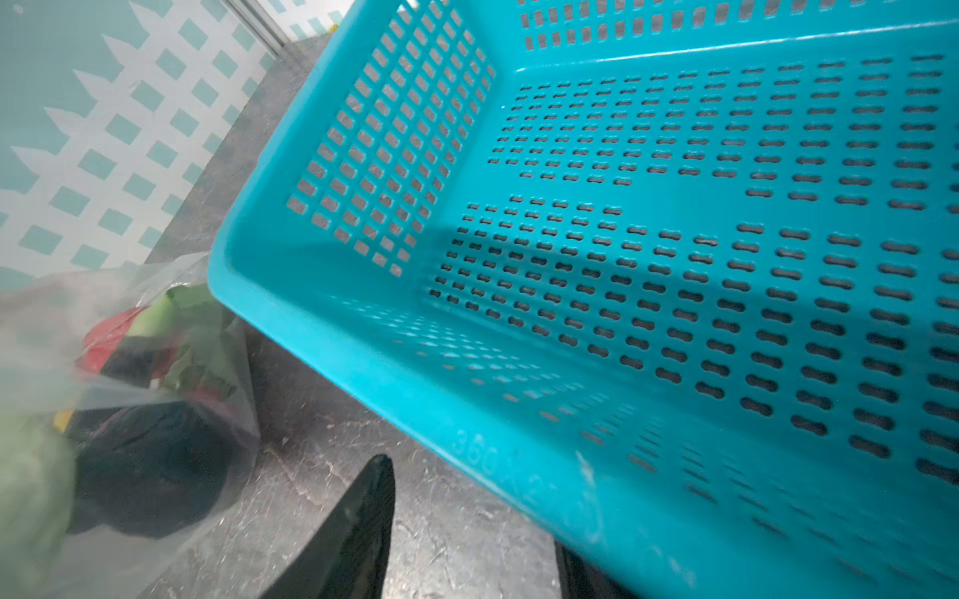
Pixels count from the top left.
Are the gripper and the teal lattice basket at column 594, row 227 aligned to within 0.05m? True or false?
False
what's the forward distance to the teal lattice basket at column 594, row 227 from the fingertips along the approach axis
11.6cm
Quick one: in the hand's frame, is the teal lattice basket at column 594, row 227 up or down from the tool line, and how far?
Up: 3.1cm
